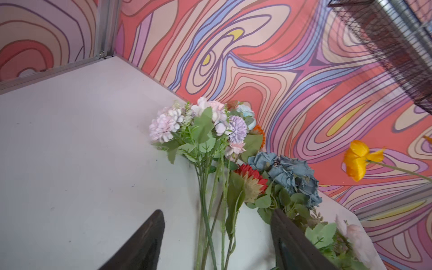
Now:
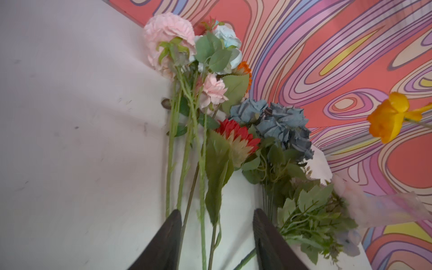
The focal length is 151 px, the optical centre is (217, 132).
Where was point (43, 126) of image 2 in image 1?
[144, 157]
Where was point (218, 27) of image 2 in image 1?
[239, 105]
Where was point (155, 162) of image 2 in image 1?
[193, 187]
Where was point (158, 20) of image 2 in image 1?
[202, 104]
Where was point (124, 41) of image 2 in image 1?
hidden
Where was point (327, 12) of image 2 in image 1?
[318, 93]
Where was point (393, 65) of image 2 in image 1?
[396, 128]
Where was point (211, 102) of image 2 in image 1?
[233, 152]
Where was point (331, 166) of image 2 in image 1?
[370, 234]
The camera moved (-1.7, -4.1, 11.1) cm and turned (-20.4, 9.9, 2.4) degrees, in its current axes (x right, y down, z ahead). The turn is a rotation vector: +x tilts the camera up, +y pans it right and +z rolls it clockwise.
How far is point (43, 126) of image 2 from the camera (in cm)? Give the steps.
Same point in image 1: (144, 157)
Lens distortion: small
With the camera's turn undone = (144, 157) rotated by (20.4, -9.9, -2.4) degrees = (108, 106)
Shift in x = 108 - 43 = 65 px
Pixels from centre = 108 - 217 = -109 px
Depth = (focal length · move right - pixels from centre · move ahead) / shift = (151 · (-1.7) - (-109) · 11.1) / 65 = (-256.7 - (-1209.9)) / 65 = 953.2 / 65 = 14.7 cm
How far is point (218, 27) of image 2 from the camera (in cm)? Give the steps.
Same point in image 1: (239, 105)
Lens distortion: small, but non-square pixels can throw off triangulation
Depth by eye ≈ 27.7 cm
